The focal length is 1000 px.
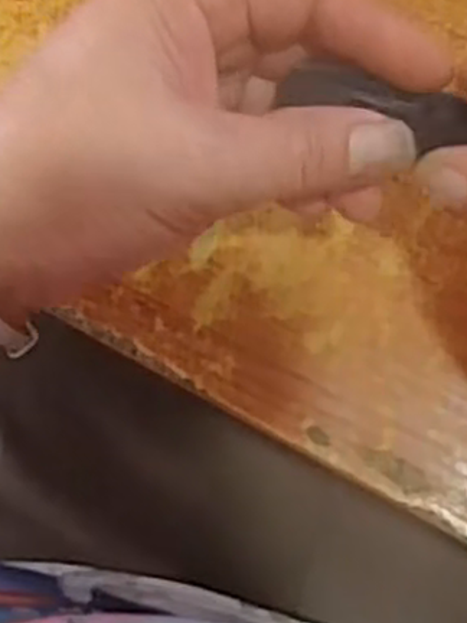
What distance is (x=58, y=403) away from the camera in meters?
0.428

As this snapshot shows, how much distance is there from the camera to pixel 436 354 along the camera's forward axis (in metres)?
0.338

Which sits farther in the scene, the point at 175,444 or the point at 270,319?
the point at 175,444

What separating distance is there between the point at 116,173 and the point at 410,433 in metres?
0.153

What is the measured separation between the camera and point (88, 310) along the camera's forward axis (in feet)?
1.132

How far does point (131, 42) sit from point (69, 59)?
0.015 metres

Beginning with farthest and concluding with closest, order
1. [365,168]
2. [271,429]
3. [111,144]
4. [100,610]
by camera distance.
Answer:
[100,610] → [271,429] → [365,168] → [111,144]

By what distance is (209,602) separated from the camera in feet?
1.357

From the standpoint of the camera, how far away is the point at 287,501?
44.2cm

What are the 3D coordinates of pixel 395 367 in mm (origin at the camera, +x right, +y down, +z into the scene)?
(55, 19, 339)

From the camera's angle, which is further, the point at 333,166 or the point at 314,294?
the point at 314,294

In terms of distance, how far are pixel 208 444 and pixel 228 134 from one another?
0.224 metres

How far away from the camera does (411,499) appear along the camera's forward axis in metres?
0.332

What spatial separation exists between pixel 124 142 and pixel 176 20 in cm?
3.7

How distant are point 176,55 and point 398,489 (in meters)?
0.166

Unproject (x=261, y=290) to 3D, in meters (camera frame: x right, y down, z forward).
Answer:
(0.010, -0.007, 0.344)

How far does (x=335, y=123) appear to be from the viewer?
0.252 m

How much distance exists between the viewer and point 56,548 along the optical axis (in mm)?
419

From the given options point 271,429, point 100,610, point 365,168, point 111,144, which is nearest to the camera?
point 111,144

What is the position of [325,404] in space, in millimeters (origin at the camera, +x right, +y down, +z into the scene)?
(31, 31, 339)

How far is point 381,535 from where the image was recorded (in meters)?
0.438

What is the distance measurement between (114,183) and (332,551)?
0.841ft

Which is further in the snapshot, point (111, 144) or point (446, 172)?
point (446, 172)
